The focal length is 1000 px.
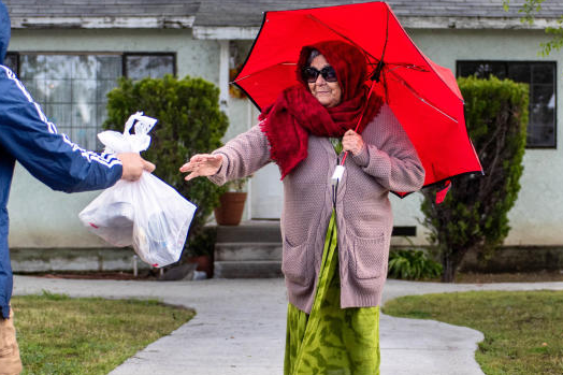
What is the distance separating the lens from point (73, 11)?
43.9 feet

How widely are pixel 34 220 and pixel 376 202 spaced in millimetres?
10129

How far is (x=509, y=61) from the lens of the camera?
14010mm

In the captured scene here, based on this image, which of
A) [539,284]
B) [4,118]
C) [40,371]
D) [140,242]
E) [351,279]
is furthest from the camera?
[539,284]

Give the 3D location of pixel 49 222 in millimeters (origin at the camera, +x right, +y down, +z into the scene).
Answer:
(-3130, 476, 13684)

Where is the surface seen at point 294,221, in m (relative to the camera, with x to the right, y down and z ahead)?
(0.06, 0.15, 4.29)

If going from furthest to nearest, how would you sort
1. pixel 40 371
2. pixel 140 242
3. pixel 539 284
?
pixel 539 284 → pixel 40 371 → pixel 140 242

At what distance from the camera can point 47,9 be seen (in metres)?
13.4

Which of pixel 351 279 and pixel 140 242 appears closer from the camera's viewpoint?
pixel 140 242

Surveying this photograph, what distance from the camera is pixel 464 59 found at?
1399 cm

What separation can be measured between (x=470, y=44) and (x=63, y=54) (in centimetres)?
567

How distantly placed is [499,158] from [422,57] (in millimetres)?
8160

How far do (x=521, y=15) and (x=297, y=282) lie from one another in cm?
1013

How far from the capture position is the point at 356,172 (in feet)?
13.9

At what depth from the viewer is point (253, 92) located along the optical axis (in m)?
4.74

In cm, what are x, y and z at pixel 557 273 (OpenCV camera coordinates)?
(386, 121, 1385)

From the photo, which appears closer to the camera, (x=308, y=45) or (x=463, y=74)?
(x=308, y=45)

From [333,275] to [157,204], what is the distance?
0.98 meters

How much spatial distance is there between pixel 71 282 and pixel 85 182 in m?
9.42

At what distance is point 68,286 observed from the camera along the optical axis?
38.6 ft

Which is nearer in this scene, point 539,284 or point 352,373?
point 352,373

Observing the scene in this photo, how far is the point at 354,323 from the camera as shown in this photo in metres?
4.25

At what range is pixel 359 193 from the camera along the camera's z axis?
4242 mm
